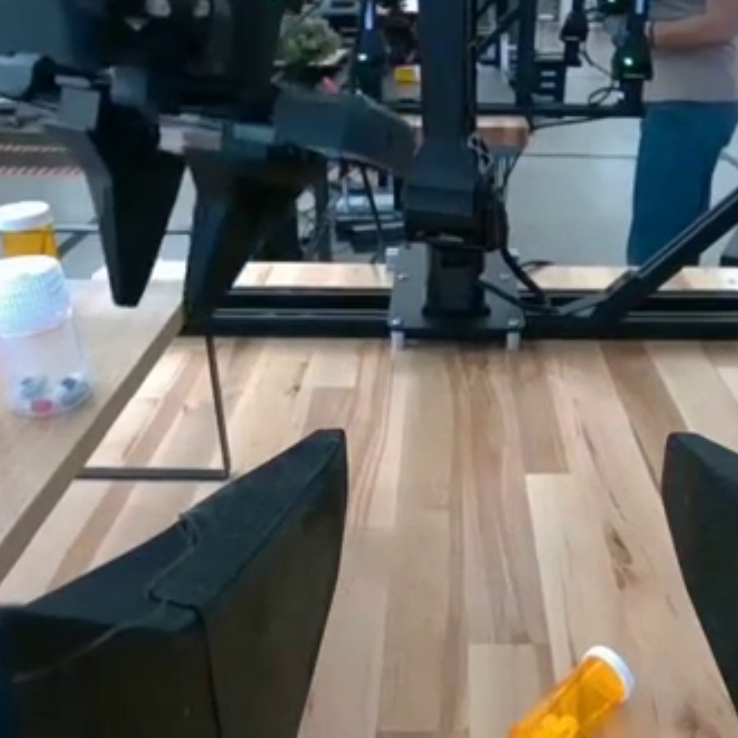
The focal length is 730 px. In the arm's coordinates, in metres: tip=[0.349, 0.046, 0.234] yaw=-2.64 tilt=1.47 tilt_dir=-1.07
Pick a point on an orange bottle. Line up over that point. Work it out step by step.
Orange bottle: at (607, 672)
Where the gripper would land: below the image
Error right in the image: about 0.062 m
Error up in the image: about 0.150 m
Image right, in the arm's axes = (cos(yaw), sin(yaw)) = (cos(-2.64), sin(-2.64)) = (-0.877, -0.481)
Image up, in the arm's axes = (-sin(yaw), cos(yaw)) = (0.481, -0.877)
Move = error right * image right + error up * image up = 0.062 * (-0.877, -0.481) + 0.150 * (0.481, -0.877) = (0.018, -0.161) m
New position = tip + move = (0.349, 0.046) + (0.018, -0.161) = (0.367, -0.115) m
Distance to move = sqrt(0.018^2 + (-0.161)^2) = 0.162 m
Lined up before moving (within 0.02 m)? 0.162 >= 0.02, so no
